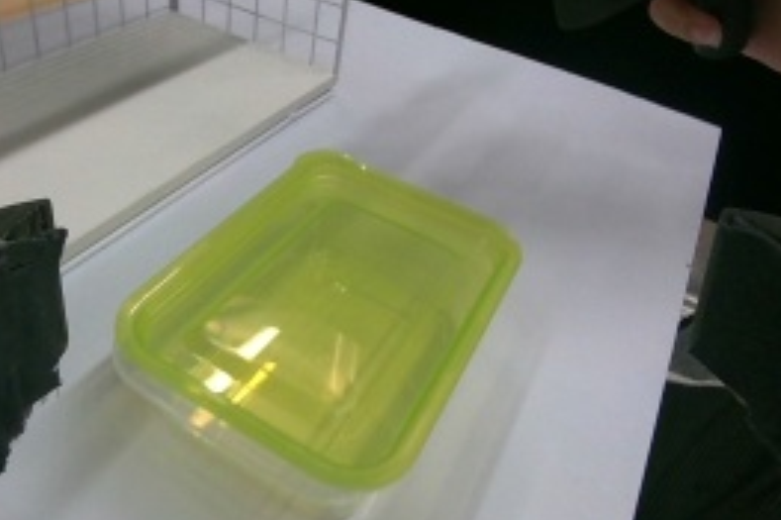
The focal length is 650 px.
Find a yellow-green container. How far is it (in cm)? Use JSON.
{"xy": [298, 337], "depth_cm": 28.6}
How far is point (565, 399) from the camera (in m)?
0.278
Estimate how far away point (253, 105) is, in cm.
41.5
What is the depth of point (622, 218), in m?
0.392
